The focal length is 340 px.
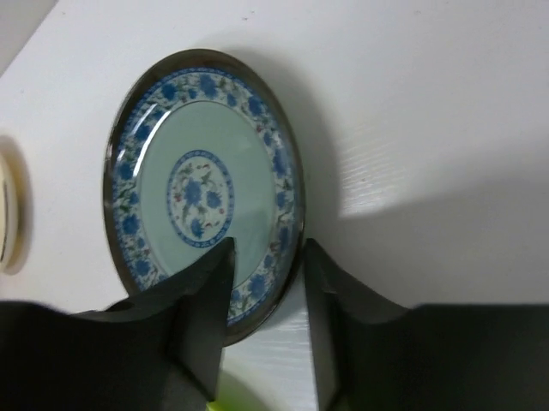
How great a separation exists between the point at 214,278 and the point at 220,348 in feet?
0.089

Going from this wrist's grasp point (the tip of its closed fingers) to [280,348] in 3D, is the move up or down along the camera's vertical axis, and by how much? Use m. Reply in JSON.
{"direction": "down", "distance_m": 0.049}

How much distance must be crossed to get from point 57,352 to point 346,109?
0.398 feet

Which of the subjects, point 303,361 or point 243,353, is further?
point 243,353

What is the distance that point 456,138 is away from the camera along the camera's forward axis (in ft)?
0.367

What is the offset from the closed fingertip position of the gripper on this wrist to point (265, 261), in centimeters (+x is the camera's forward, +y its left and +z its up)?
(0.0, 0.1, -0.7)

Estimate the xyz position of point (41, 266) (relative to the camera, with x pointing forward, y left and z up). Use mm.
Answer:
(303, 219, -58)

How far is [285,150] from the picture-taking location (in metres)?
0.139

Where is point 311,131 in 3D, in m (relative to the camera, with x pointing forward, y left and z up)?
(0.142, -0.013, 0.030)

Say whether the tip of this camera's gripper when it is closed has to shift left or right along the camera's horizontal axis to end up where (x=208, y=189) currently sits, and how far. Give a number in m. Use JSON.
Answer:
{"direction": "left", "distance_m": 0.031}

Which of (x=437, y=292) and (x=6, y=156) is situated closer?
(x=437, y=292)

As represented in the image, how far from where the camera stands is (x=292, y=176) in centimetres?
13.9

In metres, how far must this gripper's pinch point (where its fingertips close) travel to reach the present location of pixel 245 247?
0.014

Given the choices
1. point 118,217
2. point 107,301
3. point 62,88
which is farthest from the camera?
point 62,88

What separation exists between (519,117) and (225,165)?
0.387 ft

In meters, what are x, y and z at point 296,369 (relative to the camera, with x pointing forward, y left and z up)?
(0.152, -0.006, -0.075)

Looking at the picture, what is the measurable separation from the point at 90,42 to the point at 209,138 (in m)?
0.150

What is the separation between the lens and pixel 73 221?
265mm

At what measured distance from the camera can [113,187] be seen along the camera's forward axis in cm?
20.6

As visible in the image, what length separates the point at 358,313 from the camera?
2.72 inches

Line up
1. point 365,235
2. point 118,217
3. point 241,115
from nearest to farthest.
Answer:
1. point 365,235
2. point 241,115
3. point 118,217

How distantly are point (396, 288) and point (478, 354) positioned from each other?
0.100m

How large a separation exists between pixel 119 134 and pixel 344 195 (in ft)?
0.457

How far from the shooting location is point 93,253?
9.85 inches

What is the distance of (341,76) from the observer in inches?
5.27

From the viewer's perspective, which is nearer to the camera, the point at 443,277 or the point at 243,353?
the point at 443,277

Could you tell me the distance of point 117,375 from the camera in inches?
2.01
